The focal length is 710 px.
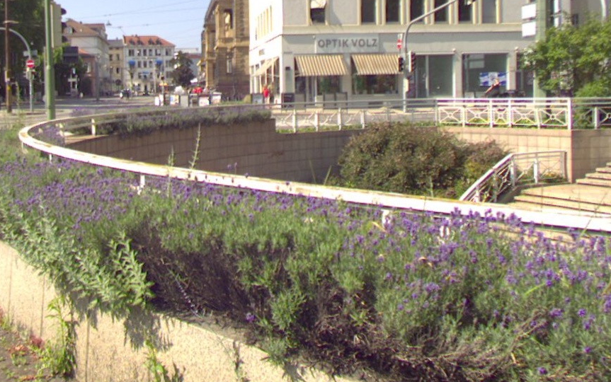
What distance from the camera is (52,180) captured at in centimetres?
429

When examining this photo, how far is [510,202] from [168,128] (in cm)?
973

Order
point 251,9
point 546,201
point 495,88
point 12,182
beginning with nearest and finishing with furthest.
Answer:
point 12,182 → point 546,201 → point 495,88 → point 251,9

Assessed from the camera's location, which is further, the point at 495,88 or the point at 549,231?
the point at 495,88

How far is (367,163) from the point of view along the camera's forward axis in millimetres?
21270

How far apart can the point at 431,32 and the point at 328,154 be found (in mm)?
26045

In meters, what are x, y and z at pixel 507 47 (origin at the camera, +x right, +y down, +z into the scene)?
(12.77, -9.10, 47.66)

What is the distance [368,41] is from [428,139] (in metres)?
25.0

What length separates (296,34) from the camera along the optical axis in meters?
43.7

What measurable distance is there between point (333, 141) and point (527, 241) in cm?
656

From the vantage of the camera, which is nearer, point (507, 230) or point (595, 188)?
point (507, 230)

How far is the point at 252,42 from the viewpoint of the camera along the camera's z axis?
196 ft

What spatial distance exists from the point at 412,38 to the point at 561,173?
25.3 m

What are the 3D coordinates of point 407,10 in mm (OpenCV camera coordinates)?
(6381, -11158, 45534)

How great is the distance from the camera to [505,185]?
20.8 m

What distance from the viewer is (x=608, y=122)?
74.1 ft

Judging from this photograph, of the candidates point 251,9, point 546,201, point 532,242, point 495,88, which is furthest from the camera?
point 251,9

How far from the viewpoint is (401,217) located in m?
21.4

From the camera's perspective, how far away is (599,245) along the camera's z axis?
17728 millimetres

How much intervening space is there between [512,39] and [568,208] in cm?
3054

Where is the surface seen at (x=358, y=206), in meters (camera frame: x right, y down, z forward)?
(1.43, 0.38, 20.85)

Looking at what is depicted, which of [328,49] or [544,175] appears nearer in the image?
[544,175]

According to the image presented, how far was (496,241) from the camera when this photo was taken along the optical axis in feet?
63.3
